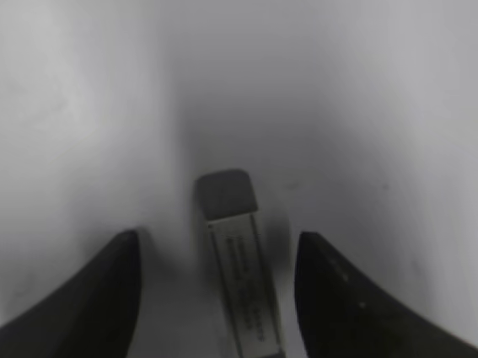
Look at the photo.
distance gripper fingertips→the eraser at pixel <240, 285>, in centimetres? 1.1
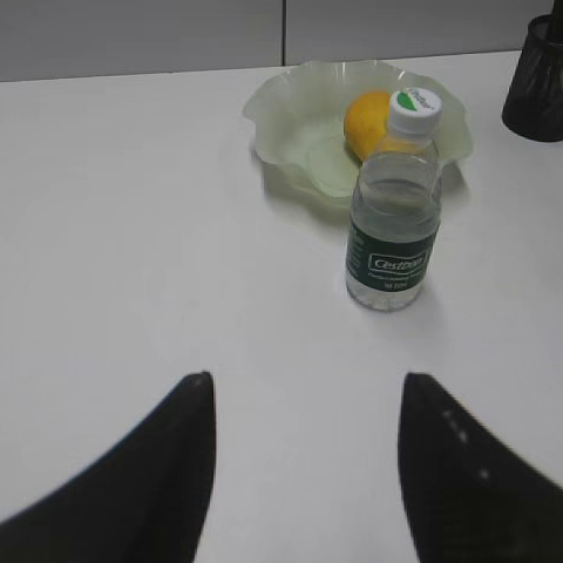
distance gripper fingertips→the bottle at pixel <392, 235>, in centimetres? 27.9
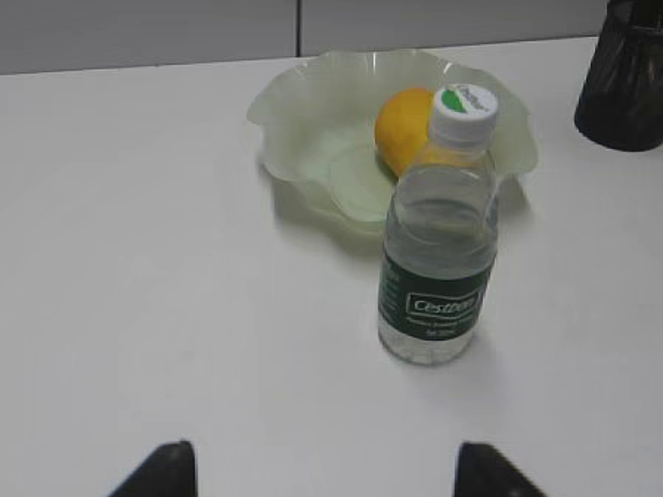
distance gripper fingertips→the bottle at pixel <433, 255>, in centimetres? 27.4
